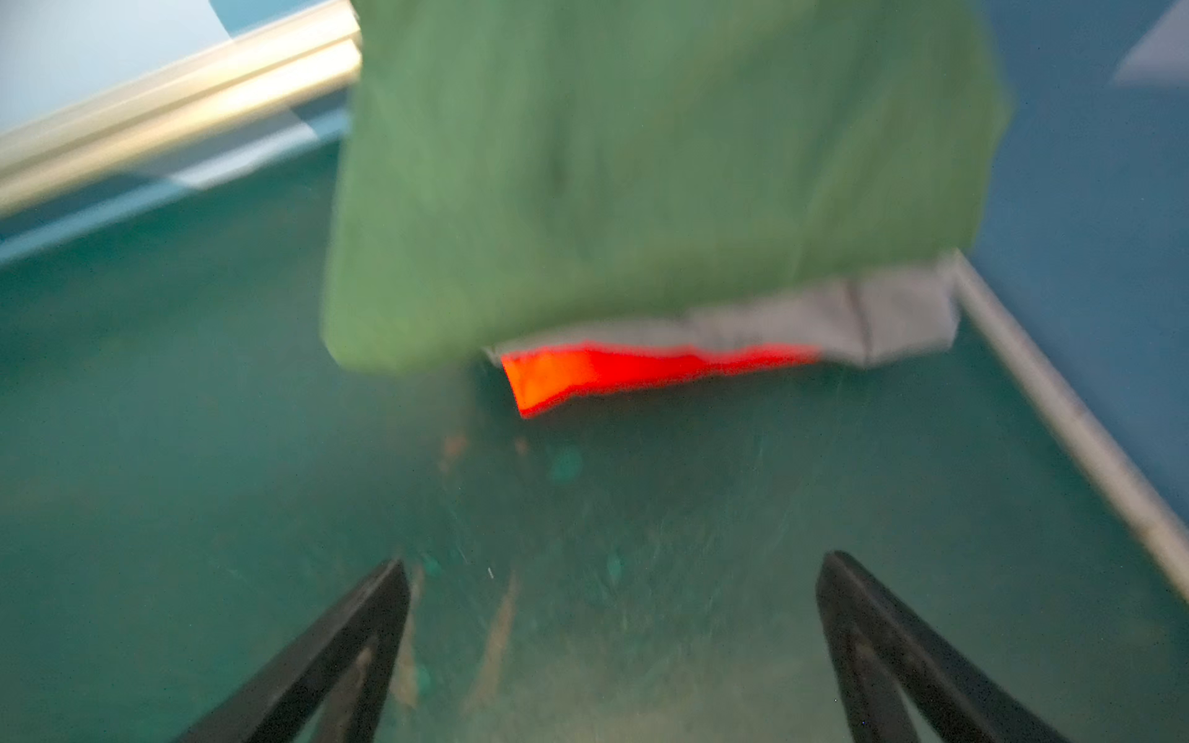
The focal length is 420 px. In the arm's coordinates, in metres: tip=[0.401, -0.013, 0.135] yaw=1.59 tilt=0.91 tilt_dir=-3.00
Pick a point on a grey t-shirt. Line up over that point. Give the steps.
Grey t-shirt: pixel (836, 317)
Going straight down, the gripper lands at: (632, 568)
Gap right in the picture ≈ 0.096 m
Gap up in the picture ≈ 0.092 m
Picture right, in the arm's axes = (cos(yaw), sin(yaw)) = (cos(1.59), sin(1.59)) = (-0.019, 1.000)
Picture up, in the arm's axes = (-sin(yaw), cos(yaw)) = (-1.000, -0.019)
Move = gap right × picture right + gap up × picture up = 0.096 × (-0.019, 1.000) + 0.092 × (-1.000, -0.019) = (-0.094, 0.094) m
Goal = tip + move = (0.401, -0.013) + (-0.094, 0.094) = (0.307, 0.081) m
Length of the move = √((-0.094)² + 0.094²) = 0.133 m
Lined up before the move (within 0.02 m)? 0.133 ≥ 0.02, so no
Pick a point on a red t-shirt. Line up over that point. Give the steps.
Red t-shirt: pixel (612, 370)
Going straight down, the gripper lands at: (632, 568)
Gap right in the picture ≈ -0.004 m
Gap up in the picture ≈ 0.085 m
Picture right, in the arm's axes = (cos(yaw), sin(yaw)) = (cos(1.59), sin(1.59)) = (-0.019, 1.000)
Picture up, in the arm's axes = (-sin(yaw), cos(yaw)) = (-1.000, -0.019)
Move = gap right × picture right + gap up × picture up = -0.004 × (-0.019, 1.000) + 0.085 × (-1.000, -0.019) = (-0.085, -0.006) m
Goal = tip + move = (0.401, -0.013) + (-0.085, -0.006) = (0.316, -0.019) m
Length of the move = √((-0.085)² + (-0.006)²) = 0.085 m
Lined up before the move (within 0.02 m)? 0.085 ≥ 0.02, so no
